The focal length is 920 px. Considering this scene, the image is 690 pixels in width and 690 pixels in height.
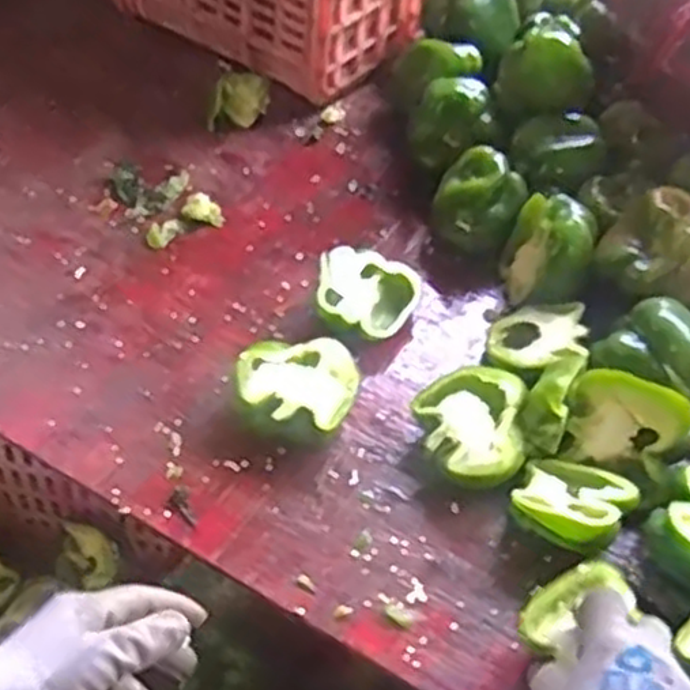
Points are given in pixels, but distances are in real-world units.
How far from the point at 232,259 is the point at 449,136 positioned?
0.245 meters

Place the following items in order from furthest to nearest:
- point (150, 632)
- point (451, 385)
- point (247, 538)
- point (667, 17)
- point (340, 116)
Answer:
point (340, 116)
point (667, 17)
point (451, 385)
point (247, 538)
point (150, 632)

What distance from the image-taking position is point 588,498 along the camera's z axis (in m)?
0.625

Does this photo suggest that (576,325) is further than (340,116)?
No

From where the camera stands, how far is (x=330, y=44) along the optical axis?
0.960 metres

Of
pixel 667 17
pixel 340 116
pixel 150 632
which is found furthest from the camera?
pixel 340 116

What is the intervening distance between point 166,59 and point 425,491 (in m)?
0.622

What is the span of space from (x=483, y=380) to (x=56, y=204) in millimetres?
443

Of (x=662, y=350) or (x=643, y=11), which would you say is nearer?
(x=662, y=350)

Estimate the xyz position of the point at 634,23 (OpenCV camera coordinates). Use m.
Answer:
(0.260, -0.289, 0.859)

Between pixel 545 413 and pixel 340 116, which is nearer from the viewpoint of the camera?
pixel 545 413

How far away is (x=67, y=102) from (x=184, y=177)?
0.554 feet

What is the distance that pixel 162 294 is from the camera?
781 mm

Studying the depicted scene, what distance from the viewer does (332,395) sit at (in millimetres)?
661

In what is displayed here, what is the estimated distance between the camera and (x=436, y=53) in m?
0.978

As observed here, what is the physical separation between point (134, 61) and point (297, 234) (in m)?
0.330

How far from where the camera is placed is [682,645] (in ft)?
1.851

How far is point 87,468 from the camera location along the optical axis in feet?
2.131

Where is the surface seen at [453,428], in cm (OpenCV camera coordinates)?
(7.7, 6.0, 65.8)

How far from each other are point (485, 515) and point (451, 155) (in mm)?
384

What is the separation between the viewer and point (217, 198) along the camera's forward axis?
34.67 inches

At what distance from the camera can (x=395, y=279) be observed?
2.568ft

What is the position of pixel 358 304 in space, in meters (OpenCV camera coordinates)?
(0.010, -0.033, 0.753)
